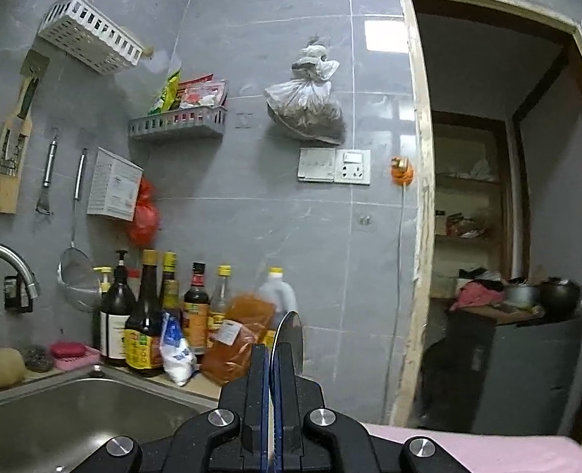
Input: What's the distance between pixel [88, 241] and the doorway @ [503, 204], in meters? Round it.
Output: 2.14 meters
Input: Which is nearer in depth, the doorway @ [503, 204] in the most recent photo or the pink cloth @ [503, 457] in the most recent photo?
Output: The pink cloth
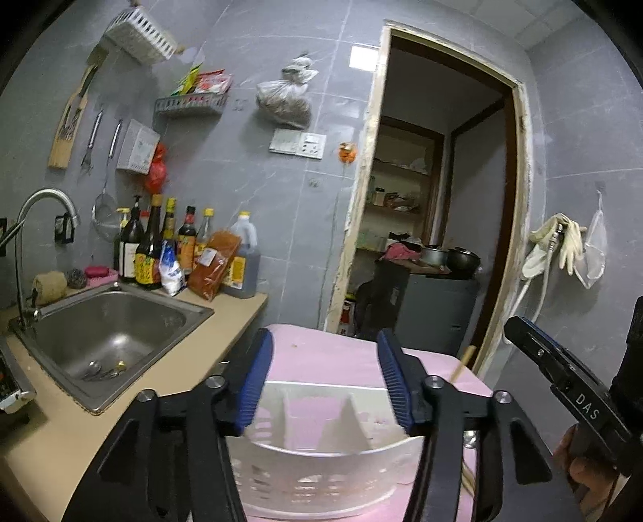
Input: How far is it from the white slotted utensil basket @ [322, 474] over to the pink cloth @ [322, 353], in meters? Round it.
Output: 0.35 meters
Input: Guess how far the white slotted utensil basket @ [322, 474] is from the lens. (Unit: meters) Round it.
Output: 0.12 meters
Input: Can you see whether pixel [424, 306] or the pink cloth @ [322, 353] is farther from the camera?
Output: Pixel [424, 306]
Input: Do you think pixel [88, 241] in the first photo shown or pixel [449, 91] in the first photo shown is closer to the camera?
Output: Pixel [88, 241] in the first photo shown
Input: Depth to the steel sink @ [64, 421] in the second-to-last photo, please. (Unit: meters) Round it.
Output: 0.42 meters
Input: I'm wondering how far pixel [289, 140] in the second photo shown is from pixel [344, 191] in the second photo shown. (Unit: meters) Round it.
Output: 0.24 meters
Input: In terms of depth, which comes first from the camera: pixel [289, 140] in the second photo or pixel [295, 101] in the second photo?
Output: Pixel [295, 101] in the second photo
